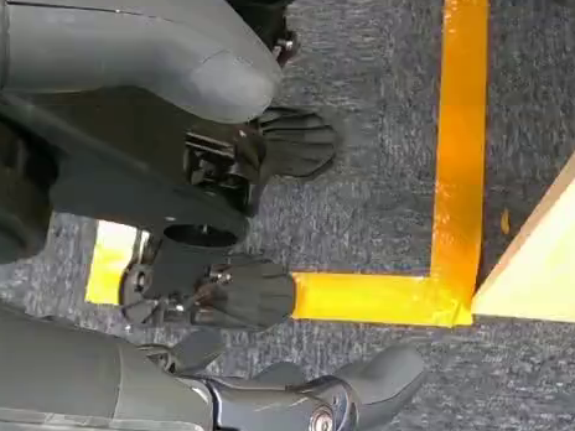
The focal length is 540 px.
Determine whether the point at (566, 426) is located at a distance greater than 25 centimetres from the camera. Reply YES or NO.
YES
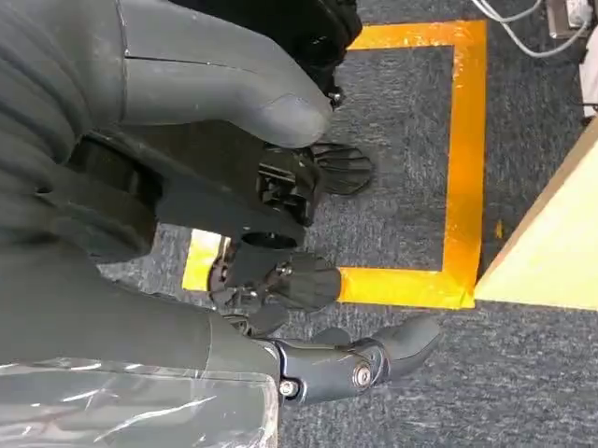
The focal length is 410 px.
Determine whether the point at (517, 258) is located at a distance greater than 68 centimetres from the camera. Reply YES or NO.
NO
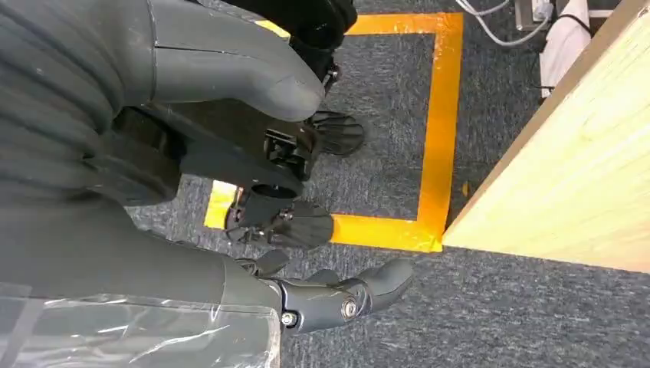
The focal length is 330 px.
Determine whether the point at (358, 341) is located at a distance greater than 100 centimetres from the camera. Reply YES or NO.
NO
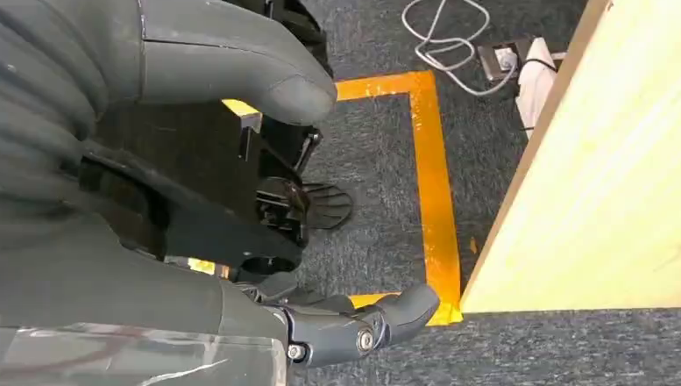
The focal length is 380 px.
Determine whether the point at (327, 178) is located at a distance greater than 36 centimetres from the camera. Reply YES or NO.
YES
